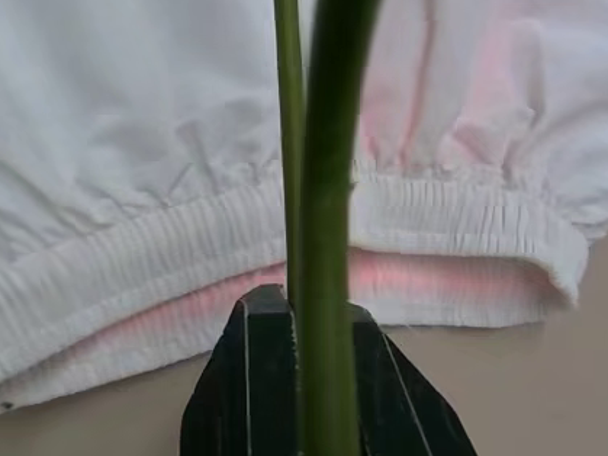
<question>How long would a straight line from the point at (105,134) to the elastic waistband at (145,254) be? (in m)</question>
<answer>0.032</answer>
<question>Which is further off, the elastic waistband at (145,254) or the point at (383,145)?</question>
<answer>point at (383,145)</answer>
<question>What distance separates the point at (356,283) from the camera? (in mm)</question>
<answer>182</answer>
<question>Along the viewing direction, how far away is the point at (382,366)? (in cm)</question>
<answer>7.1</answer>
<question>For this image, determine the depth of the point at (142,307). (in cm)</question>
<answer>14.7</answer>
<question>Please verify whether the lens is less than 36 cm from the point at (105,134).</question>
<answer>yes</answer>
